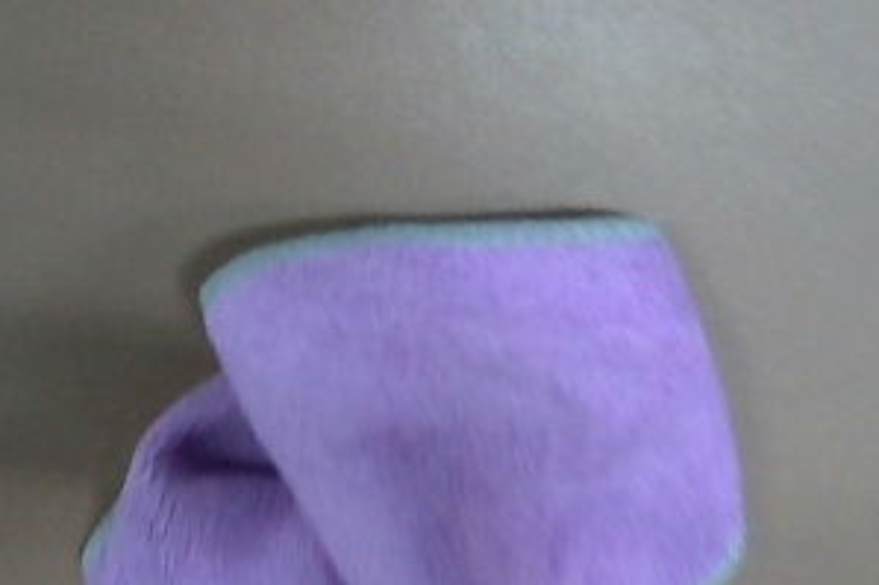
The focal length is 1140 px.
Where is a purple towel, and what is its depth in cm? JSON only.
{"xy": [401, 557], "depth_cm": 22.1}
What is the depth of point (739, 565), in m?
0.282
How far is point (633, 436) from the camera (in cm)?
24.0
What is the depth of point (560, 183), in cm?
25.1
